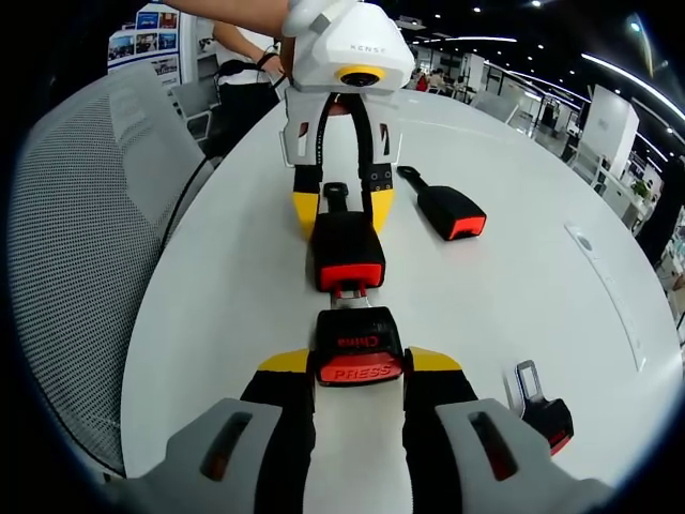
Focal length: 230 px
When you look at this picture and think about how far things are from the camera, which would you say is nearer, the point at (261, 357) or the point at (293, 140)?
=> point at (261, 357)
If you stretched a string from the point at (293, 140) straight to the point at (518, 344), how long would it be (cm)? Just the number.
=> 24
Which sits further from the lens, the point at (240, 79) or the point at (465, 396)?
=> point at (240, 79)
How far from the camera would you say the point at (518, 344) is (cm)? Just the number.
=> 14
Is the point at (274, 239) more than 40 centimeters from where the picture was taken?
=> No.
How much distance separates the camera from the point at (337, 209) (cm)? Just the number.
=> 23
